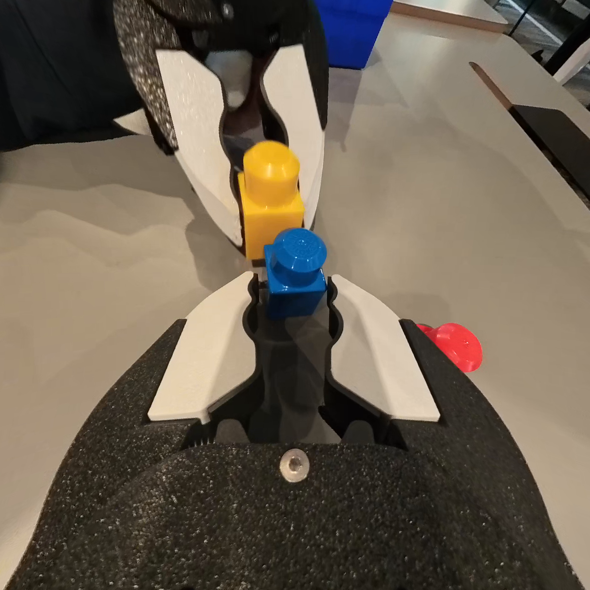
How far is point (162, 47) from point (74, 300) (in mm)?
139

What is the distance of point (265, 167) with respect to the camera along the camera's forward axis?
111 millimetres

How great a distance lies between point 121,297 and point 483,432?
17.9 cm

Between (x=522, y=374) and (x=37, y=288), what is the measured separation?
31.7cm

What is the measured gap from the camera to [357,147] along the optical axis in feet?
0.847

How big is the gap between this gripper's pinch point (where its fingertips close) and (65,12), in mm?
216

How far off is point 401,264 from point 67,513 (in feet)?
0.687

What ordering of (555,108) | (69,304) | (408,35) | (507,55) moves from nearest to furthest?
(69,304) → (555,108) → (408,35) → (507,55)

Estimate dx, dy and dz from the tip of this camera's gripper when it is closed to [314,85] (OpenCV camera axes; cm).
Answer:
(1.1, -10.3, -1.0)

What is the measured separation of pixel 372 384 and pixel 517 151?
1.327 ft

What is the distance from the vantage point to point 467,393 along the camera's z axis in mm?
66

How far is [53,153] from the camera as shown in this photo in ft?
0.624

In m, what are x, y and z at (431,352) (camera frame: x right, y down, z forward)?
(0.043, 0.018, 0.079)

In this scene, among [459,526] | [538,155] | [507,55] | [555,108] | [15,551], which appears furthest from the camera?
[507,55]

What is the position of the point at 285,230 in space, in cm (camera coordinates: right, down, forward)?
(-0.5, -3.2, 12.3)

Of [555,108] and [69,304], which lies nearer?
[69,304]

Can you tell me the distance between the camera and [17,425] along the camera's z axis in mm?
117

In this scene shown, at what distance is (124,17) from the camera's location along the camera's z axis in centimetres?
10.7

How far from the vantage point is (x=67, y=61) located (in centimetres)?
16.5

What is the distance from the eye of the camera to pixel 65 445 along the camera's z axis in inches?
4.59

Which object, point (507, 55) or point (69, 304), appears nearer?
point (69, 304)

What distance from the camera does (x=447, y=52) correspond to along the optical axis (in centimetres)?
41.3

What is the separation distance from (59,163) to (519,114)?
55.0cm

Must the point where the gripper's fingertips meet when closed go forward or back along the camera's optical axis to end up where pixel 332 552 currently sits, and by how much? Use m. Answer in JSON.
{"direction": "back", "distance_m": 0.104}

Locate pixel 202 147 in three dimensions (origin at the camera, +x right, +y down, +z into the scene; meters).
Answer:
(-0.047, -0.075, 0.125)

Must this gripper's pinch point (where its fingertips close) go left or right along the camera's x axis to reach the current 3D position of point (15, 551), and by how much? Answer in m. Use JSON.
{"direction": "left", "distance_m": 0.112}

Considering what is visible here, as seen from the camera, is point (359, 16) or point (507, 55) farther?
point (507, 55)
